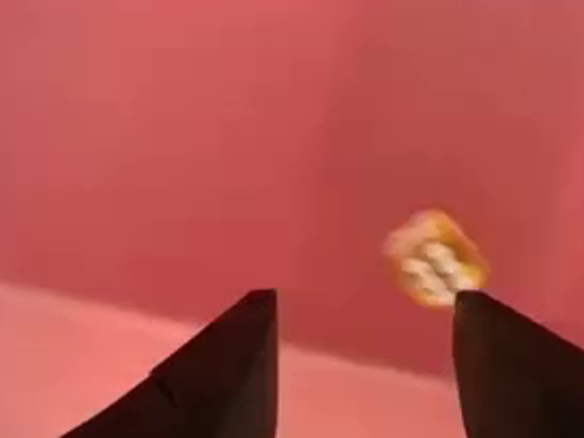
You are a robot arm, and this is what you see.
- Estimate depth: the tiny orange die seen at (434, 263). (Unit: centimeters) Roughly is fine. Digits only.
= 16
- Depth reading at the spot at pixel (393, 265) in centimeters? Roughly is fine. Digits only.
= 16
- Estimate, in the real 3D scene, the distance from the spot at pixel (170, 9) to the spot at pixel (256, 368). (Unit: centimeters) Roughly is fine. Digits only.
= 10
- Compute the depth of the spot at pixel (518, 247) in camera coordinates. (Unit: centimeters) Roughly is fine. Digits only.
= 16
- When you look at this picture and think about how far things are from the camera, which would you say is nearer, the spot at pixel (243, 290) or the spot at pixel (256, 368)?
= spot at pixel (256, 368)
